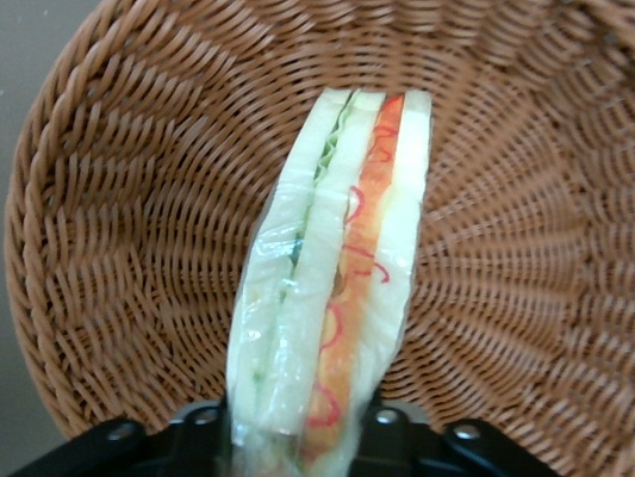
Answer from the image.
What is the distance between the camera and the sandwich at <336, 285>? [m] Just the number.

0.149

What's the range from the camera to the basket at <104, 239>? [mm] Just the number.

213

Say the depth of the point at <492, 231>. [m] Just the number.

0.218

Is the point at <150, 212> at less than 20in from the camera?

Yes

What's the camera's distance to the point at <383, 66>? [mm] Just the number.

208

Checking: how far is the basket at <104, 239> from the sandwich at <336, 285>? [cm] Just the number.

12.2

